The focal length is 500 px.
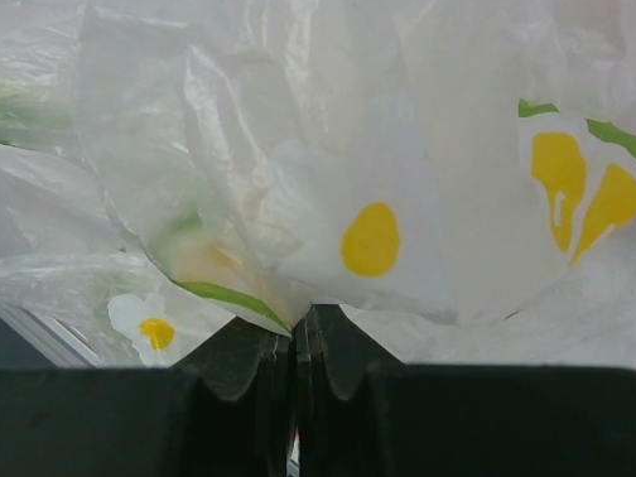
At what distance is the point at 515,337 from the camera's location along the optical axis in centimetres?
31.9

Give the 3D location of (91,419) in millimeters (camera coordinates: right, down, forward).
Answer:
(-16, 12, 34)

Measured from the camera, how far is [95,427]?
3.4cm

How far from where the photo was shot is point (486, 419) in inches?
1.37

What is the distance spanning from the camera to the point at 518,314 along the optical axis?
0.315 metres

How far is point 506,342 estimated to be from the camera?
322 mm

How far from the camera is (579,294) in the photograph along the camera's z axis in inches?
11.88

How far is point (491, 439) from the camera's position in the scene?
3.4 cm

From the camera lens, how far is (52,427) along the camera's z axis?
0.033 m

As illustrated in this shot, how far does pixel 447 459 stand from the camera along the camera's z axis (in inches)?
1.32

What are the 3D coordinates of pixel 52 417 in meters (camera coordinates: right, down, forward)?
(-0.018, 0.012, 0.034)
